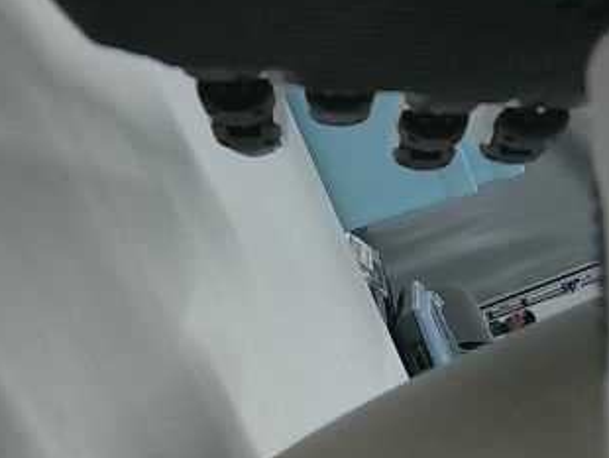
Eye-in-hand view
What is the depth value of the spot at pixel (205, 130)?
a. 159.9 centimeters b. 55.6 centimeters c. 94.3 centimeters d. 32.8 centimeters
d. 32.8 centimeters
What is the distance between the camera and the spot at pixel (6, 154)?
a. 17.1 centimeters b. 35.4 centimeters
a. 17.1 centimeters
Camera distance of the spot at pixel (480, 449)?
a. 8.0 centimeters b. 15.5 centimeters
b. 15.5 centimeters
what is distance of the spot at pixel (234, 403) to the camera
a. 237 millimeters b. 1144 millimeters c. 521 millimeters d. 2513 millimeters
a. 237 millimeters
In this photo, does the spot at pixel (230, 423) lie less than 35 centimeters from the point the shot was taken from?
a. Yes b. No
a. Yes
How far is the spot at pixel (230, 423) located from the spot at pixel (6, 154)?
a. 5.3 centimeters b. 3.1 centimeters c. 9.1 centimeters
c. 9.1 centimeters
